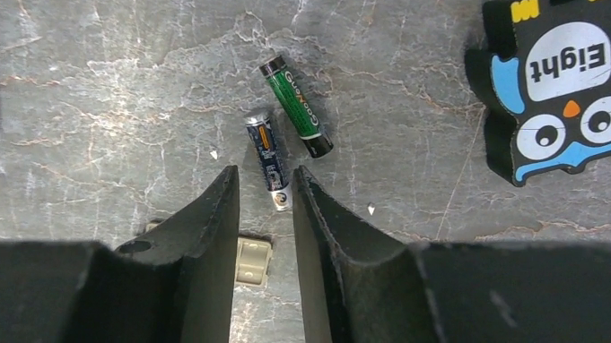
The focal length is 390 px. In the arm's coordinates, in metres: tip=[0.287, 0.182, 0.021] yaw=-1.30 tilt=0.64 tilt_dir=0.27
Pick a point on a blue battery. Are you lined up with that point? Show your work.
Blue battery: at (268, 159)
Going straight down, the gripper lands at: (265, 168)
Error right in the picture ≈ 0.001 m
Error up in the picture ≈ 0.004 m
Picture right, in the arm's axes = (cos(yaw), sin(yaw)) = (cos(-1.30), sin(-1.30)) = (0.267, -0.964)
Picture up, in the arm's axes = (-sin(yaw), cos(yaw)) = (0.964, 0.267)
Move = error right * picture right + error up * picture up = 0.001 * (0.267, -0.964) + 0.004 * (0.964, 0.267) = (0.004, 0.000) m
New position = tip + move = (0.287, 0.182) + (0.004, 0.000) = (0.291, 0.182) m
Length of the move = sqrt(0.004^2 + 0.000^2) = 0.004 m
Lined up (within 0.02 m)? 0.004 < 0.02, so yes
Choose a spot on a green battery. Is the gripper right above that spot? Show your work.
Green battery: at (297, 106)
Going straight down, the gripper lands at: (265, 168)
Error right in the picture ≈ 0.012 m
Error up in the picture ≈ 0.026 m
Picture right, in the arm's axes = (cos(yaw), sin(yaw)) = (cos(-1.30), sin(-1.30)) = (0.267, -0.964)
Picture up, in the arm's axes = (-sin(yaw), cos(yaw)) = (0.964, 0.267)
Move = error right * picture right + error up * picture up = 0.012 * (0.267, -0.964) + 0.026 * (0.964, 0.267) = (0.028, -0.005) m
New position = tip + move = (0.287, 0.182) + (0.028, -0.005) = (0.315, 0.177) m
Length of the move = sqrt(0.028^2 + (-0.005)^2) = 0.028 m
Lined up (within 0.02 m)? 0.028 >= 0.02, so no
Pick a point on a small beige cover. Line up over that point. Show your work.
Small beige cover: at (250, 258)
Going straight down, the gripper lands at: (265, 168)
Error right in the picture ≈ -0.007 m
Error up in the picture ≈ -0.046 m
Picture right, in the arm's axes = (cos(yaw), sin(yaw)) = (cos(-1.30), sin(-1.30)) = (0.267, -0.964)
Picture up, in the arm's axes = (-sin(yaw), cos(yaw)) = (0.964, 0.267)
Move = error right * picture right + error up * picture up = -0.007 * (0.267, -0.964) + (-0.046) * (0.964, 0.267) = (-0.046, -0.006) m
New position = tip + move = (0.287, 0.182) + (-0.046, -0.006) = (0.241, 0.176) m
Length of the move = sqrt((-0.046)^2 + (-0.006)^2) = 0.046 m
Lined up before moving (within 0.02 m)? 0.046 >= 0.02, so no
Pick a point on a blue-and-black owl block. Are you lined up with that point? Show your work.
Blue-and-black owl block: at (564, 83)
Going straight down, the gripper lands at: (265, 168)
Error right in the picture ≈ 0.104 m
Error up in the picture ≈ 0.035 m
Picture right, in the arm's axes = (cos(yaw), sin(yaw)) = (cos(-1.30), sin(-1.30)) = (0.267, -0.964)
Picture up, in the arm's axes = (-sin(yaw), cos(yaw)) = (0.964, 0.267)
Move = error right * picture right + error up * picture up = 0.104 * (0.267, -0.964) + 0.035 * (0.964, 0.267) = (0.062, -0.091) m
New position = tip + move = (0.287, 0.182) + (0.062, -0.091) = (0.349, 0.091) m
Length of the move = sqrt(0.062^2 + (-0.091)^2) = 0.110 m
Lined up (within 0.02 m)? 0.110 >= 0.02, so no
